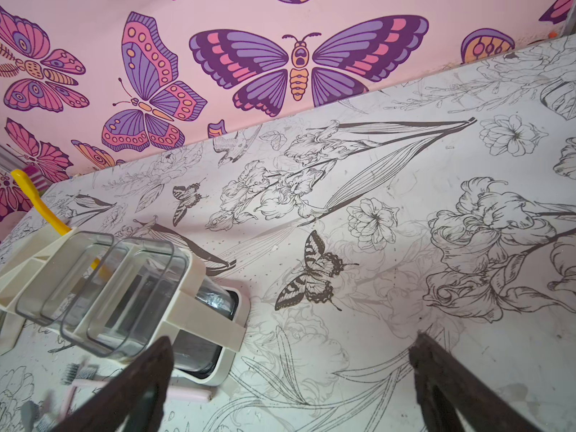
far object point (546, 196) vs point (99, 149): point (99, 149)
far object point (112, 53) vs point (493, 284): point (112, 53)
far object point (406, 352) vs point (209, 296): point (209, 296)
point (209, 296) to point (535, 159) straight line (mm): 347
